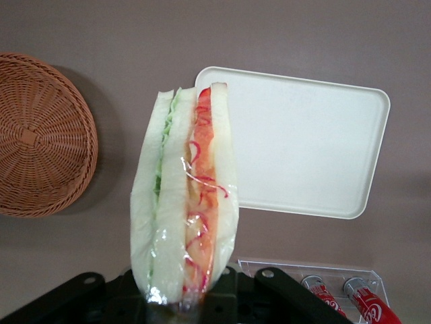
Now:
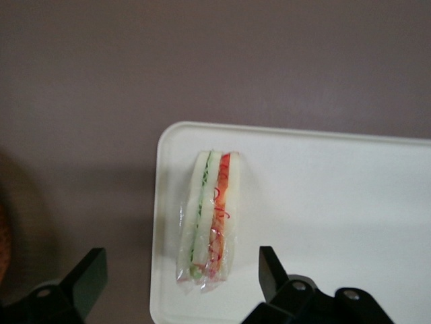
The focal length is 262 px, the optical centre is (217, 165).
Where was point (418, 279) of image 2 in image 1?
[347, 172]
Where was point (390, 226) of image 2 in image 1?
[334, 139]
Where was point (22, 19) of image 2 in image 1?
out of view
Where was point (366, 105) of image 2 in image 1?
[326, 62]
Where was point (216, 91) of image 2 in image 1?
[233, 47]
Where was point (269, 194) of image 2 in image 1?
[262, 116]
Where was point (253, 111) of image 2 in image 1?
[256, 62]
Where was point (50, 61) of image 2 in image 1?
[125, 20]
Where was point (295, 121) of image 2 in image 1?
[281, 70]
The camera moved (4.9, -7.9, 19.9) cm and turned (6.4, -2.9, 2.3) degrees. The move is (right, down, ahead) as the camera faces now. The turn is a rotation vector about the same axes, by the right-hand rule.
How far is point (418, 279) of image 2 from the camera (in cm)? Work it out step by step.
In image 1: (347, 172)
Lens distortion: small
Corrected for the turn = (347, 172) rotated by (-6.4, 2.9, -2.3) degrees = (366, 196)
Shift in y = 196 - 279 = -83 px
Pixels from centre = 196 - 165 = 31 px
Depth = (focal length · move down - pixels from centre · move ahead) / shift = (262 · (-7.9) - 31 · 19.9) / (-83) = (-2069.8 - 616.9) / (-83) = -2686.7 / (-83) = 32.4 cm
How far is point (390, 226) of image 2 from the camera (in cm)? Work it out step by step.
In image 1: (334, 139)
Lens distortion: small
Corrected for the turn = (334, 139) rotated by (-6.4, 2.9, -2.3) degrees = (349, 163)
Shift in y = 163 - 226 = -63 px
Pixels from centre = 163 - 165 = -2 px
Depth = (focal length · move down - pixels from centre · move ahead) / shift = (262 · (-7.9) - (-2) · 19.9) / (-63) = (-2069.8 - (-39.8)) / (-63) = -2030 / (-63) = 32.2 cm
